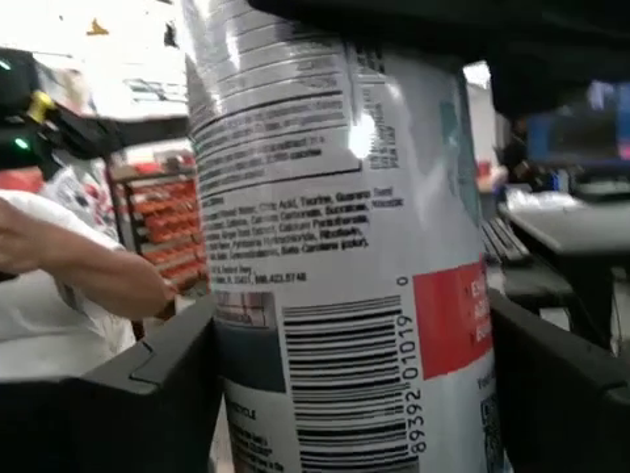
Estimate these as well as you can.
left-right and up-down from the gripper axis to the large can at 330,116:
0.8 centimeters left, 5.0 centimeters up
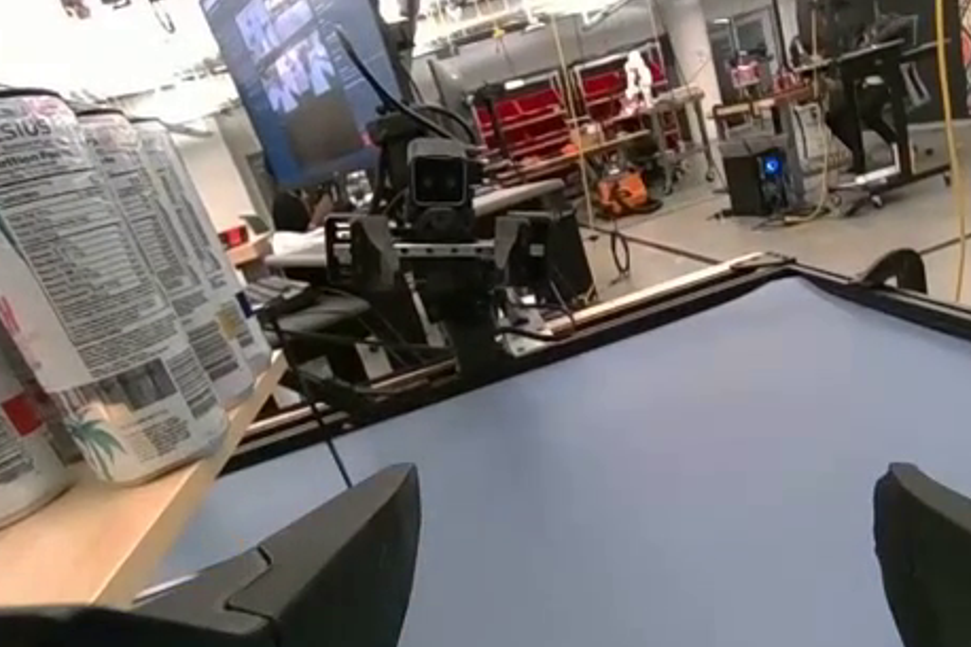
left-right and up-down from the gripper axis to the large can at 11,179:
21.9 centimeters left, 3.8 centimeters up
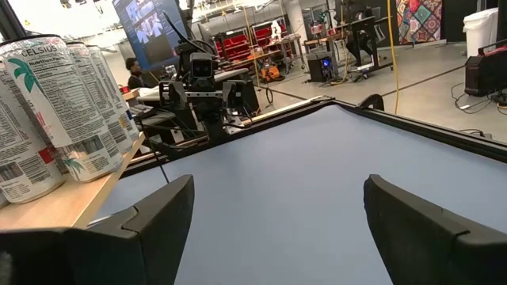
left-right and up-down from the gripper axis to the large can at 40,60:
22.0 centimeters left, 4.5 centimeters up
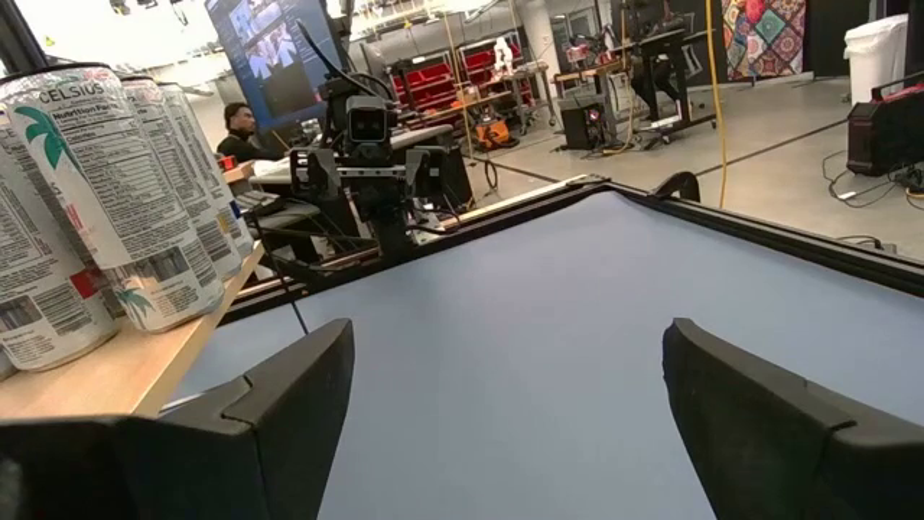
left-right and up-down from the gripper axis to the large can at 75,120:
21.9 centimeters left, 4.0 centimeters up
